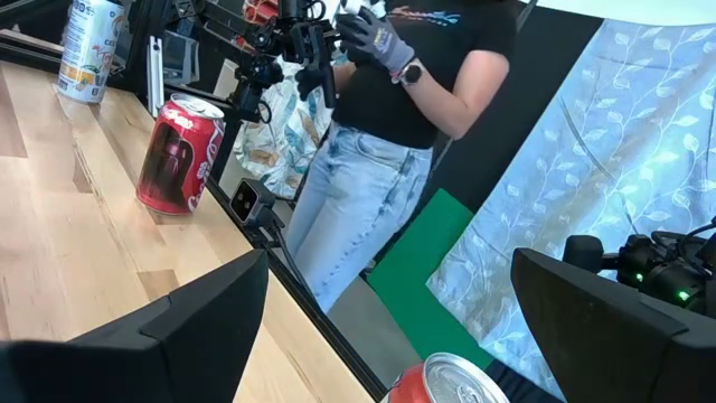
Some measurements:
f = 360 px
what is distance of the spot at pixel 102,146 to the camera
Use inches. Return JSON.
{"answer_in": 18.2}
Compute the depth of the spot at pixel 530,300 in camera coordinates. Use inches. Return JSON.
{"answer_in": 3.8}
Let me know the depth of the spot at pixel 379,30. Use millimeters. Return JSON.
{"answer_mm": 618}
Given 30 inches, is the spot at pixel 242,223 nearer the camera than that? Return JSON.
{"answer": true}
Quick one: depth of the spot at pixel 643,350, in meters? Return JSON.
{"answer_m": 0.064}
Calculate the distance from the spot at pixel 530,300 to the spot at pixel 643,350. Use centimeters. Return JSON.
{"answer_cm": 3.3}
